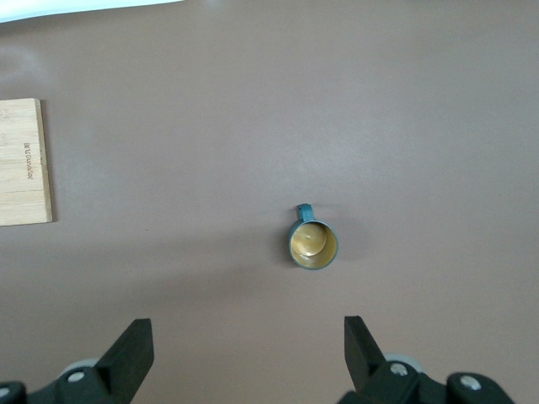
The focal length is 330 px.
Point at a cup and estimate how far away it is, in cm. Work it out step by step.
Pixel: (313, 243)
Edge pixels: (294, 224), (329, 263)
Span in the image = √((329 − 294)² + (263 − 224)²) = 52 px
Actual span ≈ 9.2 cm
Depth = focal length × actual span / span in the image = 330 × 9.2 / 52 = 58.4 cm
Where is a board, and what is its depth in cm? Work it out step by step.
Pixel: (25, 194)
Edge pixels: (26, 98), (26, 223)
Span in the image = 223 − 98 = 125 px
Actual span ≈ 23.8 cm
Depth = focal length × actual span / span in the image = 330 × 23.8 / 125 = 62.8 cm
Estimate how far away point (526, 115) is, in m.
0.607
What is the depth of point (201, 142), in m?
0.623
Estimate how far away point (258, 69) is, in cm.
61.4
